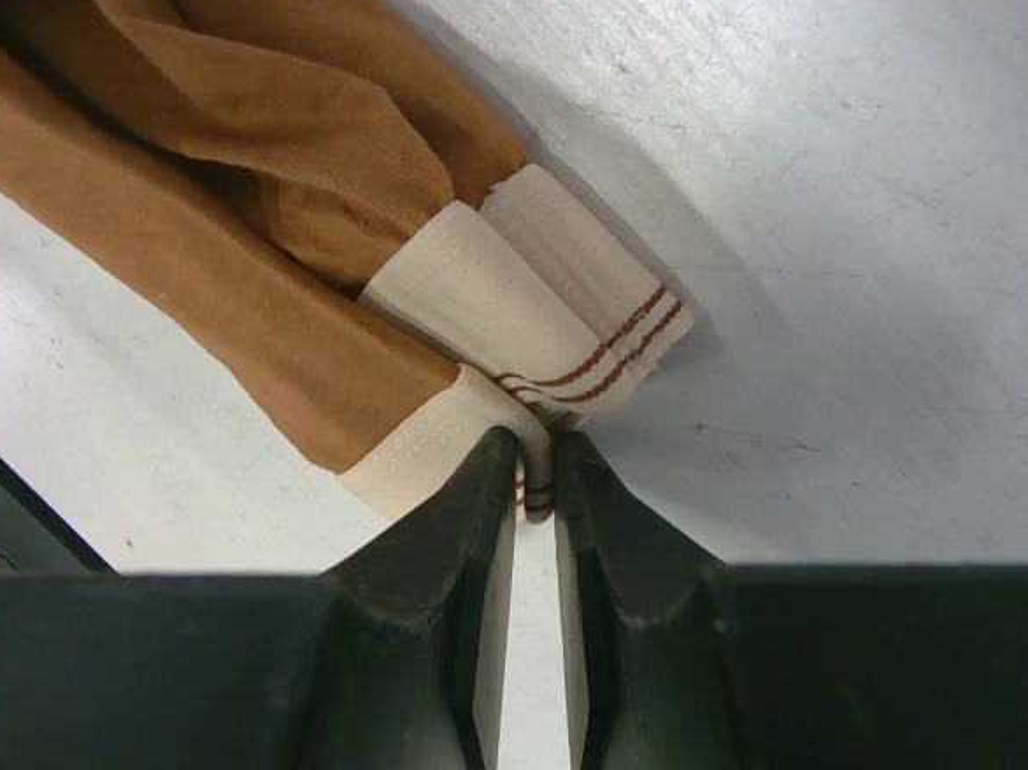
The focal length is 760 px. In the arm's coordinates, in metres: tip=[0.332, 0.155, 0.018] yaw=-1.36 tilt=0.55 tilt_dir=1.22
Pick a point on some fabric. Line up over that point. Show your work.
Fabric: at (169, 78)
Going straight down, the gripper lands at: (546, 425)
Gap right in the picture ≈ -0.065 m
Gap up in the picture ≈ 0.064 m
Picture right, in the arm's axes = (cos(yaw), sin(yaw)) = (cos(-1.36), sin(-1.36)) = (0.209, -0.978)
Picture up, in the arm's axes = (-sin(yaw), cos(yaw)) = (0.978, 0.209)
Move = gap right · picture right + gap up · picture up = -0.065 · (0.209, -0.978) + 0.064 · (0.978, 0.209) = (0.049, 0.077) m
Target = tip + move = (0.332, 0.155) + (0.049, 0.077) = (0.381, 0.232) m
Distance to move = √(0.049² + 0.077²) = 0.091 m
Lined up before the move (within 0.02 m)? 0.091 ≥ 0.02, so no
